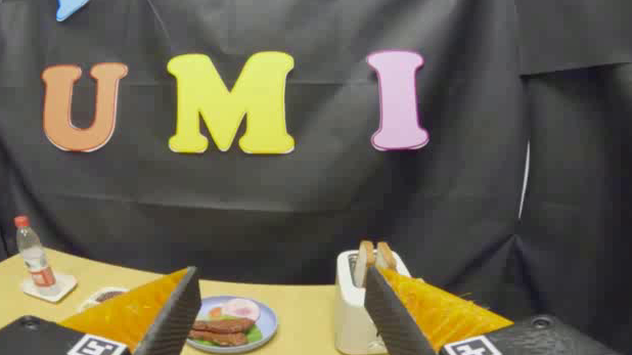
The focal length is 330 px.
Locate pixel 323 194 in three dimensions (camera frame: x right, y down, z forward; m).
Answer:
(0.021, 0.054, 0.876)

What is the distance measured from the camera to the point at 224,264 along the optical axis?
881 mm

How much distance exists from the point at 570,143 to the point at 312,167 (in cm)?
70.5

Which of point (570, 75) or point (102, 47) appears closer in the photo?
point (570, 75)

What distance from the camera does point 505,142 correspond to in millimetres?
837

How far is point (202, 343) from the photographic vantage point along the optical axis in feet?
1.64

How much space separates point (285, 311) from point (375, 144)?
530 millimetres

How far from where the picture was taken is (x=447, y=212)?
903 mm

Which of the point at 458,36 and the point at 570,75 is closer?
the point at 570,75

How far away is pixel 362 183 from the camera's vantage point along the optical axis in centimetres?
88.1

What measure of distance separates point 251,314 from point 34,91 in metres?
0.99

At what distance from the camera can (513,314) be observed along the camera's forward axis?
81.1 cm

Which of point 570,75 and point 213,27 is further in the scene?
point 213,27

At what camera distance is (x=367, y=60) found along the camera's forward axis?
2.765 ft

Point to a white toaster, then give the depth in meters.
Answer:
[355,314], 0.476 meters

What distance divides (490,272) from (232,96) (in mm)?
996

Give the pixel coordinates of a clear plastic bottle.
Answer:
(34,257)

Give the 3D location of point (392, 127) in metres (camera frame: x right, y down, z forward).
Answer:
(0.206, -0.150, 0.862)

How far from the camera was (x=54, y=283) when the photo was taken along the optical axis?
536 mm
